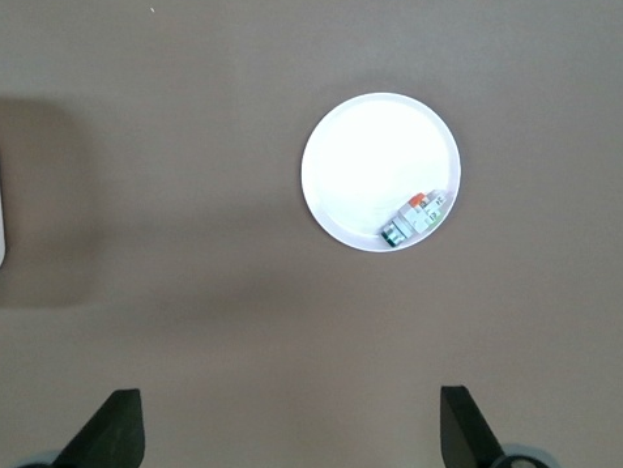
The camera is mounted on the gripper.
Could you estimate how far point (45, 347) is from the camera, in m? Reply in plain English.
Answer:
From where the picture was taken, point (45, 347) is about 0.661 meters away.
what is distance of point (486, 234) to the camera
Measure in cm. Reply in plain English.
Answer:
Seen from the camera, point (486, 234) lies at a depth of 60.9 centimeters.
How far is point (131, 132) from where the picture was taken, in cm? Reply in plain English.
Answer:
The distance between the lens and point (131, 132) is 59.8 centimeters.
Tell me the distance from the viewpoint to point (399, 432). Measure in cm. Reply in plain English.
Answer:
The estimated depth of point (399, 432) from the camera is 67.0 centimeters.
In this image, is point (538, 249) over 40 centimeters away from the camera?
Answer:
Yes.
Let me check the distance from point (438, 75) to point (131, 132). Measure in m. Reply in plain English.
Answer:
The distance from point (438, 75) to point (131, 132) is 0.365 meters.
